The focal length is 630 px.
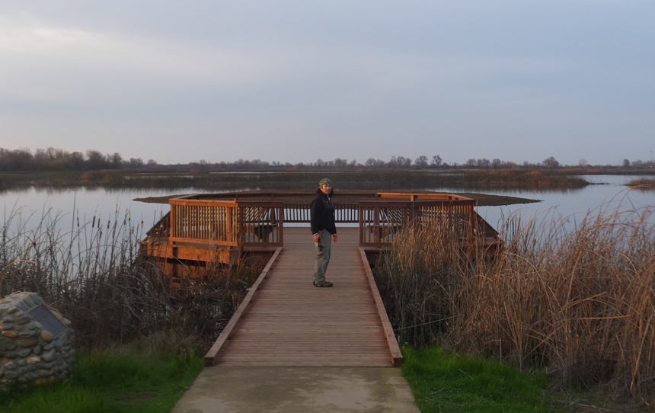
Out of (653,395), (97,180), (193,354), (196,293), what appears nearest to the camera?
(653,395)

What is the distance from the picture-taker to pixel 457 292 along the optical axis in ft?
31.3

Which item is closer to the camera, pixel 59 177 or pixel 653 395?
pixel 653 395

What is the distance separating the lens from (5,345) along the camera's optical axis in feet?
15.9

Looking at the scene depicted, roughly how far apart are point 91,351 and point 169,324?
283 centimetres

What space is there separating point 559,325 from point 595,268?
786 mm

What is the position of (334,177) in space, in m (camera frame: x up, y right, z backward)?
(2.72, 0.69, -60.53)

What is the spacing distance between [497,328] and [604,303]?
1176mm

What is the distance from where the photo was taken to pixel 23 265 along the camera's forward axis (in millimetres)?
8148

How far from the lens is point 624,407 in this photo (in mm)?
5137

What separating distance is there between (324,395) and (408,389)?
2.42 ft

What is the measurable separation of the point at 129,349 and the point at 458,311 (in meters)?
3.90

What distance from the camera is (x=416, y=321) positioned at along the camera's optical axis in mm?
9633

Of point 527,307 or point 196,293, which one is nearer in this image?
point 527,307

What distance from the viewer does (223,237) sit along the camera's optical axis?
14.5 meters

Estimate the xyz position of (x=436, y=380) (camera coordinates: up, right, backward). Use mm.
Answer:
(-1556, 971, -5676)

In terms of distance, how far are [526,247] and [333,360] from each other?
306 centimetres

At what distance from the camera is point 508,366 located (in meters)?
6.02

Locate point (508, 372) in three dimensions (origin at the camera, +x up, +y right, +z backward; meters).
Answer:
(-1.53, 1.66, -5.82)

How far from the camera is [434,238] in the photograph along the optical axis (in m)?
11.5

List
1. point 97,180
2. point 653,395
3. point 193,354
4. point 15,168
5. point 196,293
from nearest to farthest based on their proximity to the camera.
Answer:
point 653,395
point 193,354
point 196,293
point 97,180
point 15,168

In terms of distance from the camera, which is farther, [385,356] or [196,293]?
[196,293]

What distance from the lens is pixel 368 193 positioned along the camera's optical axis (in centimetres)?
2091
